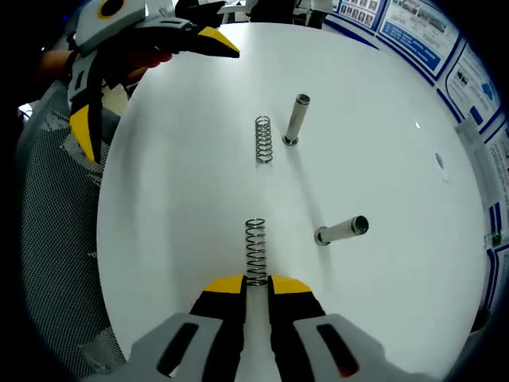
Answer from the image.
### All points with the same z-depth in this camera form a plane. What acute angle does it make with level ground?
about 21 deg

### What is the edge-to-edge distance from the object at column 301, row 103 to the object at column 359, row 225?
about 85mm

